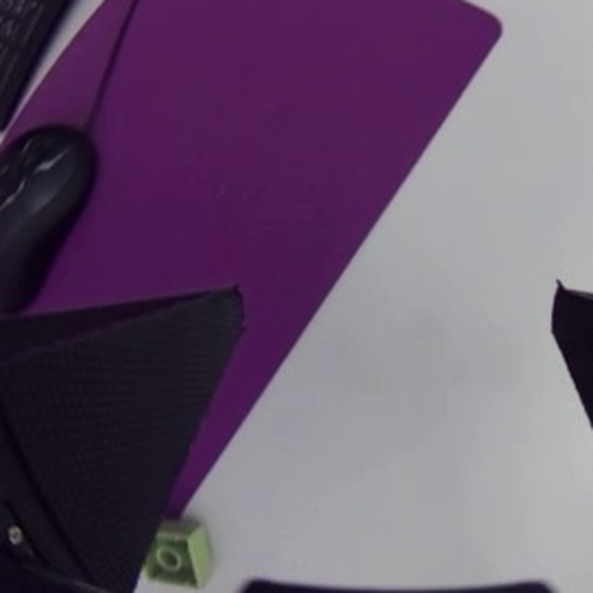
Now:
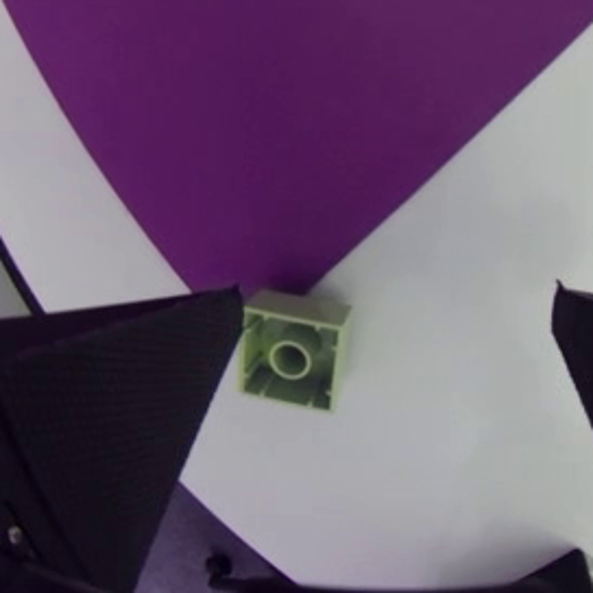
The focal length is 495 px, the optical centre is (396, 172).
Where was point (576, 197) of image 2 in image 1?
[327, 438]
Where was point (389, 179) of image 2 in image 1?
[205, 443]
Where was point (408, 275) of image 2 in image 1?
[234, 500]
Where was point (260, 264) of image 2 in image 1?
hidden
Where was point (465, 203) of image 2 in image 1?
[255, 453]
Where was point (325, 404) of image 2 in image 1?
[197, 581]
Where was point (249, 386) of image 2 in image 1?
[153, 573]
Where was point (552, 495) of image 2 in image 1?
out of view
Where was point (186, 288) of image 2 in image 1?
hidden
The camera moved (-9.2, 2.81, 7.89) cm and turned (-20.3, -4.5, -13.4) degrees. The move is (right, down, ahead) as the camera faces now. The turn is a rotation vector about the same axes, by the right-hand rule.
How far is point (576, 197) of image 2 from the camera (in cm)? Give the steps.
In image 1: (327, 438)
Lens distortion: too large to triangulate
Depth by eye ≈ 15.4 cm
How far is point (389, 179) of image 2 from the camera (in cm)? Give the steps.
In image 1: (205, 443)
Lens distortion: too large to triangulate
Depth by eye ≈ 15.9 cm
